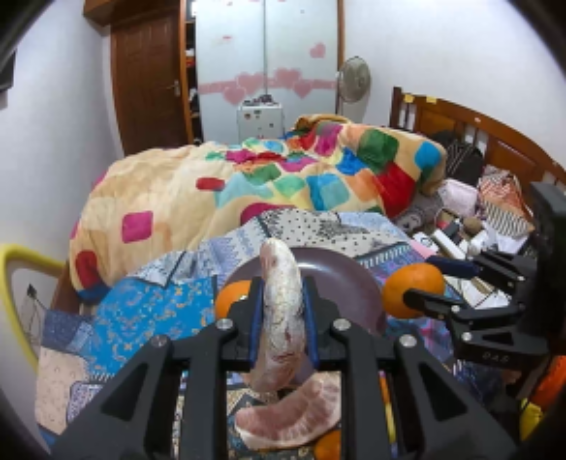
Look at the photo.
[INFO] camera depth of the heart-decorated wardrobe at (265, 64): 61 inches
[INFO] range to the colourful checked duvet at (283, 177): 24 inches
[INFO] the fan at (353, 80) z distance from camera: 54 inches
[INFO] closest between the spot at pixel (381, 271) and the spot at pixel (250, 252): the spot at pixel (381, 271)
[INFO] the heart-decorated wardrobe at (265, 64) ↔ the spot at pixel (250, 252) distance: 75 inches
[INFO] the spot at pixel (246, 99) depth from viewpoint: 67 inches
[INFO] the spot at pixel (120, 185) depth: 20 inches
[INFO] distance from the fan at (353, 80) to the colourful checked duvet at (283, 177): 55 inches
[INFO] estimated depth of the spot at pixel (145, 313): 9 inches
